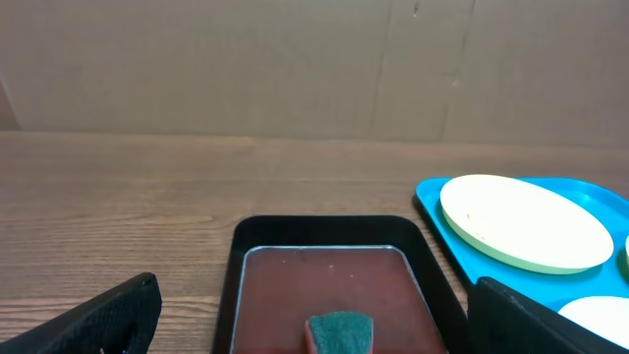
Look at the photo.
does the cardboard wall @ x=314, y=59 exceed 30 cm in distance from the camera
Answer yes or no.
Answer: yes
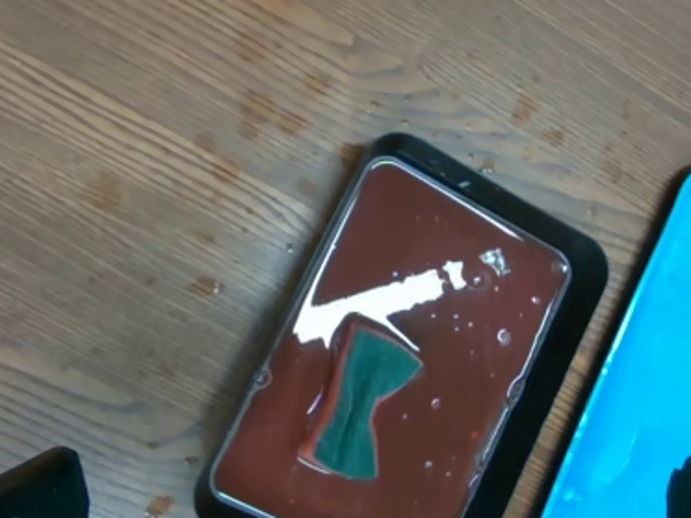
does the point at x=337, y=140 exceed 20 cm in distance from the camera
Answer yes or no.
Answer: yes
